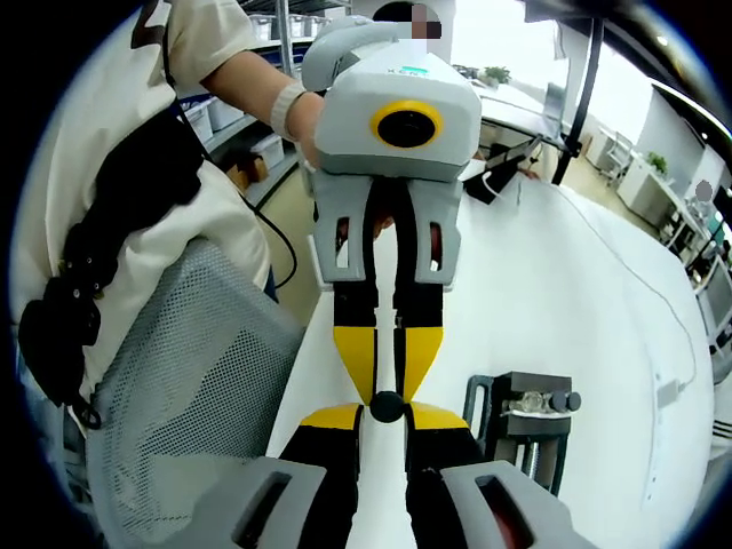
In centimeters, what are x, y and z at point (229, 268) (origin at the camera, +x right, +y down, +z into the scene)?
(-13.9, -1.9, 19.3)

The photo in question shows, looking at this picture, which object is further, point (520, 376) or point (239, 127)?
point (239, 127)

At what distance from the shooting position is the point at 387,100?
2.83 inches

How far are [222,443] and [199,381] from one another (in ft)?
0.254

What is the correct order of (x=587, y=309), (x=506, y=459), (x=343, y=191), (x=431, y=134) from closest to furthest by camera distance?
(x=431, y=134) < (x=343, y=191) < (x=506, y=459) < (x=587, y=309)

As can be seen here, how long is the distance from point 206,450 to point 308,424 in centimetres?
20.7

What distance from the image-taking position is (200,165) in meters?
0.168

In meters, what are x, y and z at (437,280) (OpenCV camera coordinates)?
(0.031, -0.005, 0.127)

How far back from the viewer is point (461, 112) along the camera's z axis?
3.00 inches

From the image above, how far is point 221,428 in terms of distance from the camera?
0.184 meters

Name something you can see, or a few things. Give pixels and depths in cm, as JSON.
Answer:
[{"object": "stopper", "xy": [386, 405], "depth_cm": 11.6}]

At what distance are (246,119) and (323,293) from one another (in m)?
1.527

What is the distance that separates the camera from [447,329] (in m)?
0.264

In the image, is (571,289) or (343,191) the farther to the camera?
(571,289)

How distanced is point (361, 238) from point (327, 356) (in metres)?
0.166

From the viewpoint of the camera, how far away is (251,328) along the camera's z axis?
8.84 inches

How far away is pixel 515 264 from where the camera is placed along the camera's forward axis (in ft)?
1.042

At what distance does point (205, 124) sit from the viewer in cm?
84.5
